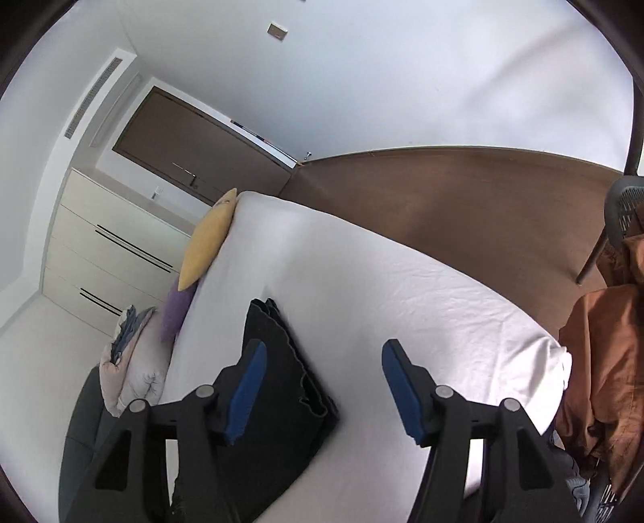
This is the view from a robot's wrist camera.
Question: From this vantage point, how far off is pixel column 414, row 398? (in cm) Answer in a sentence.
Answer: Its depth is about 7 cm.

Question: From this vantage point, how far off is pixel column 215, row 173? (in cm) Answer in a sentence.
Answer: Its depth is about 292 cm.

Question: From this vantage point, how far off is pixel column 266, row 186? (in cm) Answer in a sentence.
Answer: Its depth is about 325 cm.

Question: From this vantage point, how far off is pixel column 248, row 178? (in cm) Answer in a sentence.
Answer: Its depth is about 314 cm.

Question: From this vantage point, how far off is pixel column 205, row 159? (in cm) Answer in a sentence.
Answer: Its depth is about 278 cm.

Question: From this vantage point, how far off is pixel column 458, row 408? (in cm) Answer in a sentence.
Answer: Its depth is about 6 cm.

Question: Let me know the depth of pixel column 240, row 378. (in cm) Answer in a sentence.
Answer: Pixel column 240, row 378 sits about 9 cm away.

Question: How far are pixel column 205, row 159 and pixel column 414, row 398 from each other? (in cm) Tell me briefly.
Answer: Approximately 355 cm.

